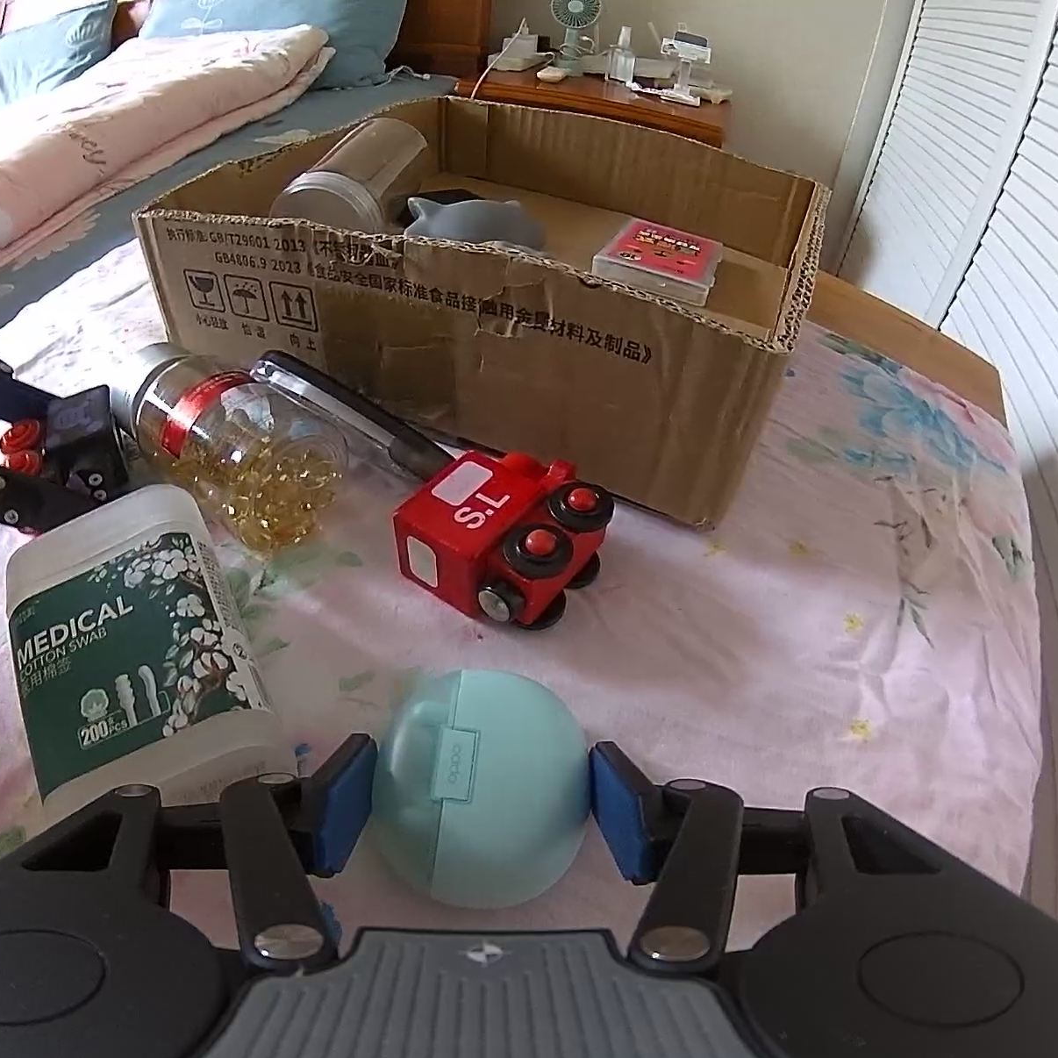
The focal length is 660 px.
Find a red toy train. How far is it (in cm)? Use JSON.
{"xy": [494, 536], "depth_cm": 17.6}
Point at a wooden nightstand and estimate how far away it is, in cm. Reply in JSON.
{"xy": [611, 101], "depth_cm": 83.3}
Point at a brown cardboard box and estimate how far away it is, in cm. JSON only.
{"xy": [503, 350], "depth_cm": 18.9}
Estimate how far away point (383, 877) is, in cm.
14.8
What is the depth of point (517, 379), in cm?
19.6
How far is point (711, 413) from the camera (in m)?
0.171
